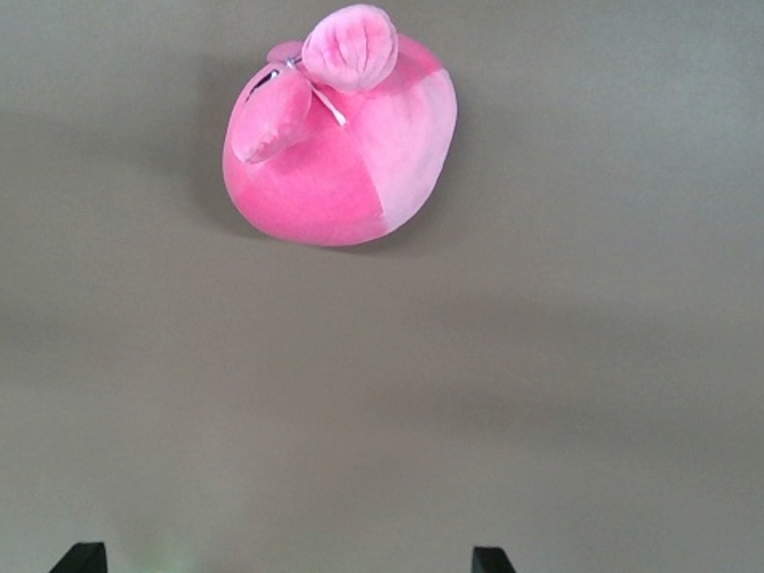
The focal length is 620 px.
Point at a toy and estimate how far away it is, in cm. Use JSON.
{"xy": [342, 127], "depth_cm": 39.2}
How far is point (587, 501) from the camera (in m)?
0.67
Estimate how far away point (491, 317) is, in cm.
59.6
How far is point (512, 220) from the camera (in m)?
0.56
